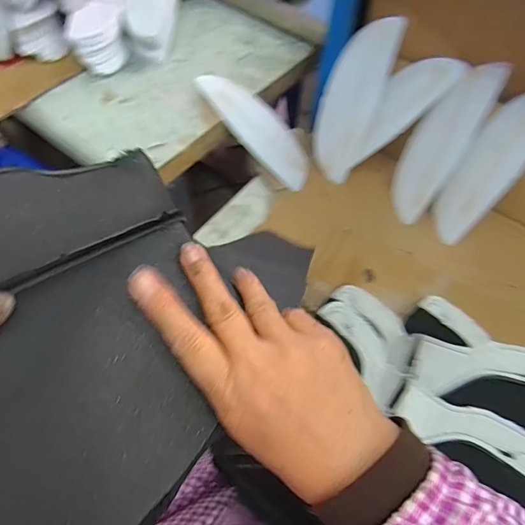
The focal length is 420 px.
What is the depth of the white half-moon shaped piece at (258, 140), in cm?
61.8
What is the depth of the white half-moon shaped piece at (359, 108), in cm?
58.1
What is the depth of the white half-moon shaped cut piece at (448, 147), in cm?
56.3
